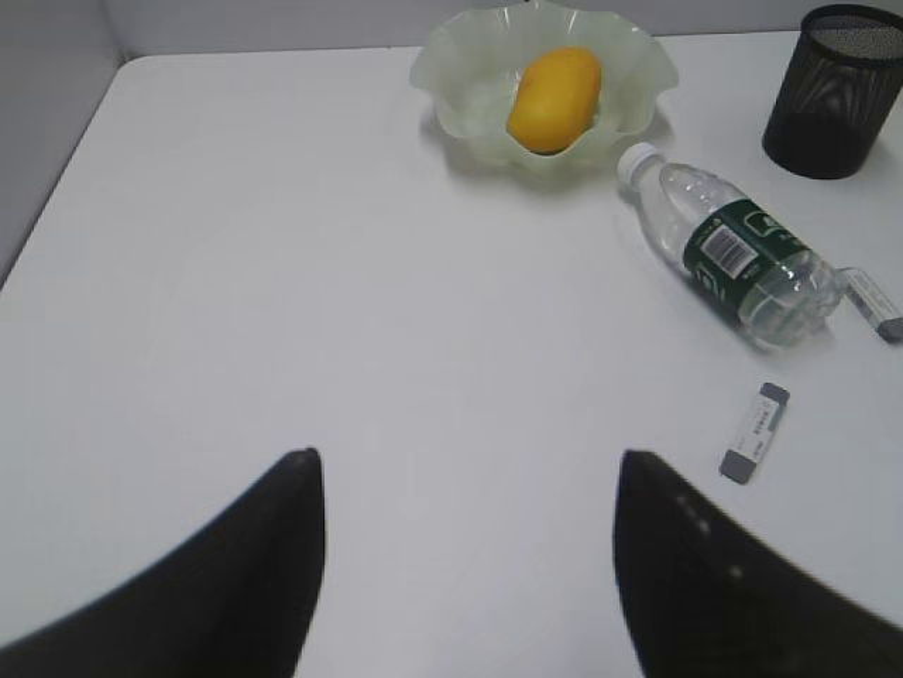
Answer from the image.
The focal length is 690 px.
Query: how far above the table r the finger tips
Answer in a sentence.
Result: The tool tip's height over the table is 237mm.
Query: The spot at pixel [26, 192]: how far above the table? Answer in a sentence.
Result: Measured up from the table, the spot at pixel [26, 192] is at 17mm.
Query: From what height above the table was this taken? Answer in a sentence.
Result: The camera is 351mm above the table.
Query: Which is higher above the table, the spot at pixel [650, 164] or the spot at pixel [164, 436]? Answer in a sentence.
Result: The one that's higher is the spot at pixel [650, 164].
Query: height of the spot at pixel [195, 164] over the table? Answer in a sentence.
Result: Measured up from the table, the spot at pixel [195, 164] is at 0mm.
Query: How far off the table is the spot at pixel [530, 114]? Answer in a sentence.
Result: Relative to the table, the height of the spot at pixel [530, 114] is 38mm.
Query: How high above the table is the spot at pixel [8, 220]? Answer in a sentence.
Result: Relative to the table, the height of the spot at pixel [8, 220] is 18mm.
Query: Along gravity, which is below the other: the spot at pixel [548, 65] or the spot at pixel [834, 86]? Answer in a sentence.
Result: Of the spot at pixel [548, 65] and the spot at pixel [834, 86], the spot at pixel [548, 65] is lower.
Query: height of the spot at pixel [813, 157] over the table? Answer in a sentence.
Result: The spot at pixel [813, 157] is 18mm above the table.
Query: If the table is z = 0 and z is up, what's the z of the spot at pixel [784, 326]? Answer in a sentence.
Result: The spot at pixel [784, 326] is 28mm above the table.
